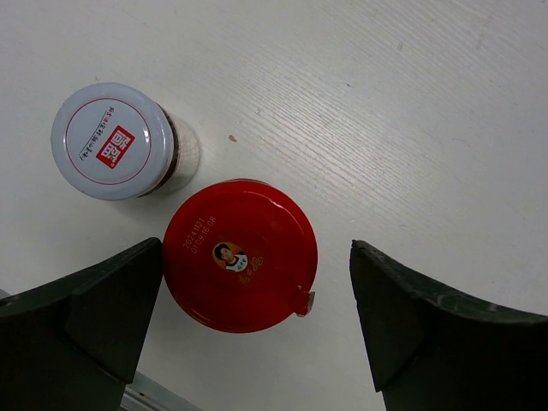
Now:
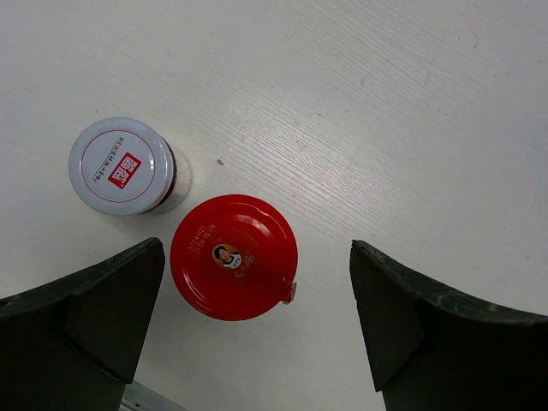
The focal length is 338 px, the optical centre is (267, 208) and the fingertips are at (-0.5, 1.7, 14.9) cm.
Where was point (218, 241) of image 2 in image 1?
[220, 237]
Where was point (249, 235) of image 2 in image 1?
[257, 231]
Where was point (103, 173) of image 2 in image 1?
[90, 150]
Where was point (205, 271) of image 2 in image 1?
[204, 273]
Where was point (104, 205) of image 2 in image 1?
[93, 187]
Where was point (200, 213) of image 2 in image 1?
[199, 203]
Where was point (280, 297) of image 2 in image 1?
[294, 308]
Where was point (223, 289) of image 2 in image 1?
[224, 297]
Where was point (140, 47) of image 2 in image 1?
[144, 3]
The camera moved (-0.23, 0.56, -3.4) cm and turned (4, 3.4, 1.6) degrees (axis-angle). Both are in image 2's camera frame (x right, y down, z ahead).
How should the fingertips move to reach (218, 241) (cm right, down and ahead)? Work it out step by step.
Same point in image 1: (220, 237)
Lens distortion: small
With the camera's turn undone = (220, 237) rotated by (-4, -3.4, -1.6) degrees = (200, 263)
Disparity in y = 263 - 241 = 22 px
Pixels from centre = 263 - 208 = 55 px
Depth = (focal length * move down - pixels from centre * move ahead) / disparity = (338 * 0.56 - 55 * (-3.4)) / 22 = (189.28 - (-187)) / 22 = 376.28 / 22 = 17.1 cm
Right of the camera = (x - centre x) * depth / focal length = (218 - 267) * 17.1 / 338 = -2.5 cm
Down from the camera = (y - centre y) * depth / focal length = (241 - 208) * 17.1 / 338 = 1.7 cm
Offset = (right, down, depth) - fingertips = (-2.5, 1.7, 17.1) - (-0.5, 1.7, 14.9) = (-2.0, 0.0, 2.2) cm
Between the fingers? maybe
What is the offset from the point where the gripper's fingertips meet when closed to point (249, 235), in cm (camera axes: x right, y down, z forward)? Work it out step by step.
Same point in image 1: (257, 231)
Lens distortion: small
With the camera's turn undone = (257, 231) rotated by (-4, -3.4, -1.6) degrees = (238, 256)
Disparity in y = 256 - 235 = 21 px
Pixels from centre = 256 - 208 = 48 px
Depth = (focal length * move down - pixels from centre * move ahead) / disparity = (338 * 0.56 - 48 * (-3.4)) / 21 = (189.28 - (-163.2)) / 21 = 352.48 / 21 = 16.8 cm
Right of the camera = (x - centre x) * depth / focal length = (249 - 267) * 16.8 / 338 = -0.9 cm
Down from the camera = (y - centre y) * depth / focal length = (235 - 208) * 16.8 / 338 = 1.3 cm
Offset = (right, down, depth) - fingertips = (-0.9, 1.3, 16.8) - (-0.5, 1.7, 14.9) = (-0.4, -0.4, 1.9) cm
Between the fingers? maybe
